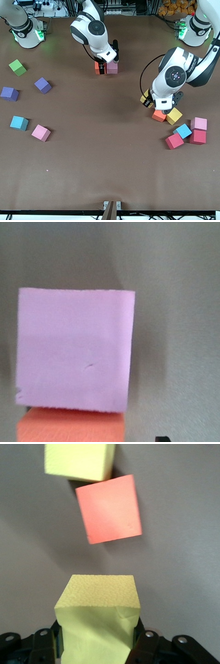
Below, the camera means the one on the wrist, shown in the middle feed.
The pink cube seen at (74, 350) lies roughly 0.06 meters from the fingertips.
